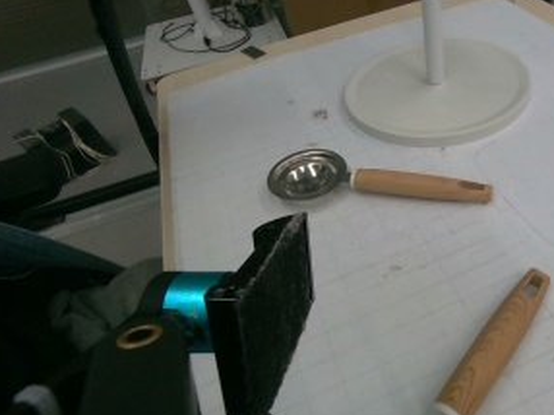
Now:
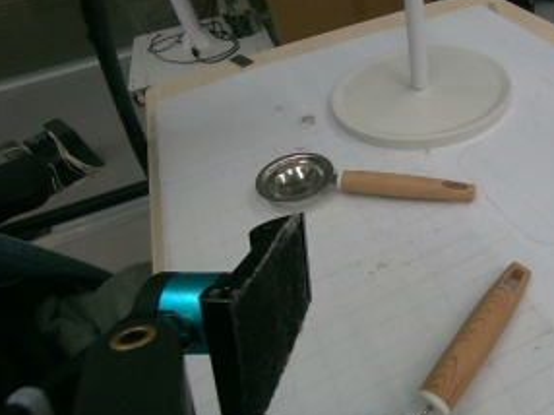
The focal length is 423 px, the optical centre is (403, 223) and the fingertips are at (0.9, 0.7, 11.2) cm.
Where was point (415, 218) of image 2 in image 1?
[430, 219]
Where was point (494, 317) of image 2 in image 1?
[513, 325]
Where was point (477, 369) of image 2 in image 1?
[494, 380]
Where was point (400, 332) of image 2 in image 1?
[414, 339]
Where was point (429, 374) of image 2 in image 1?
[445, 385]
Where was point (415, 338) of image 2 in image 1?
[430, 345]
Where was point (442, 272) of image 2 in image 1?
[458, 277]
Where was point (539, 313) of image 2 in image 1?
out of view
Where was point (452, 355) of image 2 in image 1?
[469, 367]
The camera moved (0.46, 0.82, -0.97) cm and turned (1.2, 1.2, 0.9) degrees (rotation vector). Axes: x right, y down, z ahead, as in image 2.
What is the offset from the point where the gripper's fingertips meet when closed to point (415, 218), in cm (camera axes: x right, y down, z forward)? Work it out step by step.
Same point in image 1: (430, 219)
Lens distortion: small
Without the rotation = (430, 219) rotated by (-1.2, -1.2, -0.9) degrees = (421, 228)
Parallax in y = 228 − 218 = 10 px
Pixels from centre = 228 − 223 = 5 px
Depth = (focal length × move down − pixels from centre × move ahead) / parallax = (423 × 0.82 − 5 × (-0.97)) / 10 = (346.86 − (-4.85)) / 10 = 351.71 / 10 = 35.2 cm
Right of the camera = (x − centre x) × depth / focal length = (415 − 403) × 35.2 / 423 = 1.0 cm
Down from the camera = (y − centre y) × depth / focal length = (218 − 223) × 35.2 / 423 = -0.4 cm
From the fingertips = (right, down, depth) − fingertips = (1.0, -0.4, 35.2) − (0.9, 0.7, 11.2) = (0.1, -1.1, 24.0) cm
Would closing now pinch that exact spot? no
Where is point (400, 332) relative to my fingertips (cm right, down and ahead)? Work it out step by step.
Same point in image 1: (414, 339)
Lens distortion: small
Without the rotation = (414, 339) rotated by (-1.2, -1.2, -0.9) degrees = (407, 348)
Parallax in y = 348 − 332 = 16 px
Pixels from centre = 348 − 223 = 125 px
Depth = (focal length × move down − pixels from centre × move ahead) / parallax = (423 × 0.82 − 125 × (-0.97)) / 16 = (346.86 − (-121.25)) / 16 = 468.11 / 16 = 29.3 cm
Right of the camera = (x − centre x) × depth / focal length = (400 − 403) × 29.3 / 423 = -0.2 cm
Down from the camera = (y − centre y) × depth / focal length = (332 − 223) × 29.3 / 423 = 7.6 cm
From the fingertips = (right, down, depth) − fingertips = (-0.2, 7.6, 29.3) − (0.9, 0.7, 11.2) = (-1.1, 6.9, 18.1) cm
Would closing now pinch that exact spot? no
